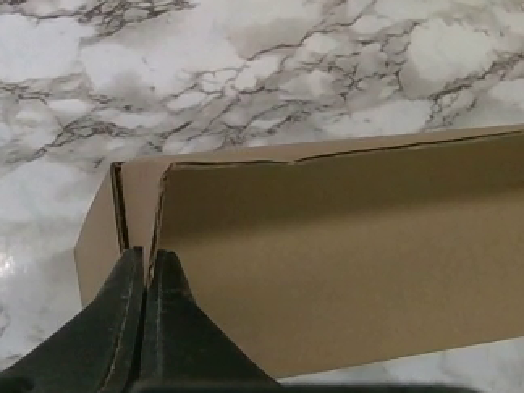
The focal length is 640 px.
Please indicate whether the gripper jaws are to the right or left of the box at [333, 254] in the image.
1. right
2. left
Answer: 2
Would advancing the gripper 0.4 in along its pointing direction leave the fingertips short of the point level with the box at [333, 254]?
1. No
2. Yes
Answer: 2
